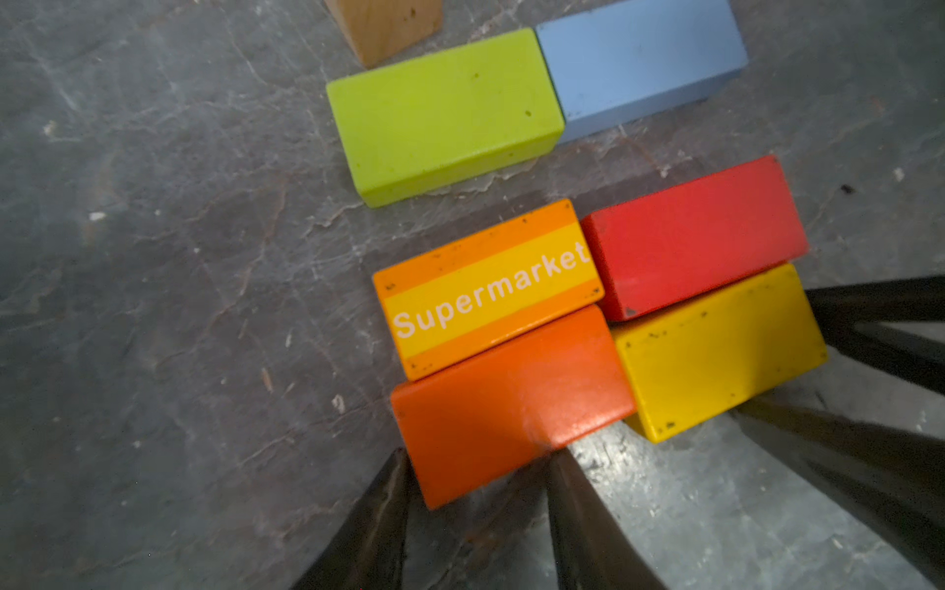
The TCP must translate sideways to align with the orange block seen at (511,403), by 1 centimeter right.
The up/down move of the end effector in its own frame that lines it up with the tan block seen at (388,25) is 11 centimeters up.
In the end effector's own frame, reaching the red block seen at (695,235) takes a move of 6 centimeters right, 6 centimeters up and 3 centimeters forward.
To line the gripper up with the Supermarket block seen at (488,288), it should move 0 centimeters right and 5 centimeters up.
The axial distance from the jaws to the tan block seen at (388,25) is 5 centimeters.
